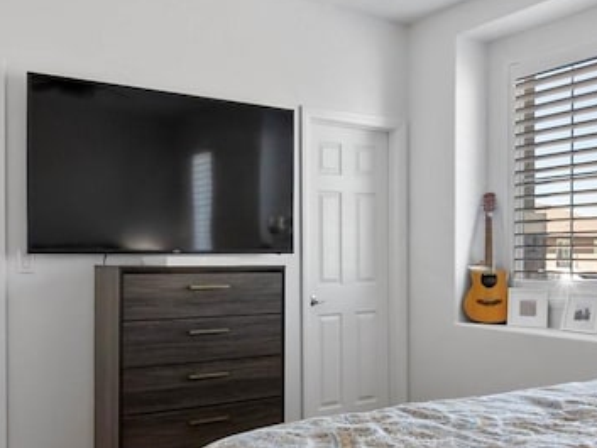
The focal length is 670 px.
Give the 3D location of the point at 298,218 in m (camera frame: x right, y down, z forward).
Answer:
(0.00, -0.03, 3.81)

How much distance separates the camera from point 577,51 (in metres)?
3.71

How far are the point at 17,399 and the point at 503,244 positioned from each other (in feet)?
9.22

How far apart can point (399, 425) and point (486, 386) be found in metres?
2.55

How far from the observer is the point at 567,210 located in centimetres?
372

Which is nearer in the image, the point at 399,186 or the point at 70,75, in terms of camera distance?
the point at 70,75

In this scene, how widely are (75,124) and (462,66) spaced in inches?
89.8

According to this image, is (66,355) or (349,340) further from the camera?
(349,340)

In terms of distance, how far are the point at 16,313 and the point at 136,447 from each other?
82 cm

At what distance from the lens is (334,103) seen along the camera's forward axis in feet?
13.1

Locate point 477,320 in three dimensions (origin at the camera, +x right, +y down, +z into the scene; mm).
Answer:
(1038, 561, 3874)

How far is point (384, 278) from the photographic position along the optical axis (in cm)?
423

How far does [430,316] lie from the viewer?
4.08 metres

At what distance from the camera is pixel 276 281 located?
318cm

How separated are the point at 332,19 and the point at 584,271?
6.62ft

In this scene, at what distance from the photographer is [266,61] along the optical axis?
147 inches

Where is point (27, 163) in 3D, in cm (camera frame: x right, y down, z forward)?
(-119, -27, 291)

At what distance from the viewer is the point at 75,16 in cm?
315

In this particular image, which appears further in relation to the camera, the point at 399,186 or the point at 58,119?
the point at 399,186

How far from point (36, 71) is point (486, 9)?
2437 mm

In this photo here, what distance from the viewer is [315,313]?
12.8 feet
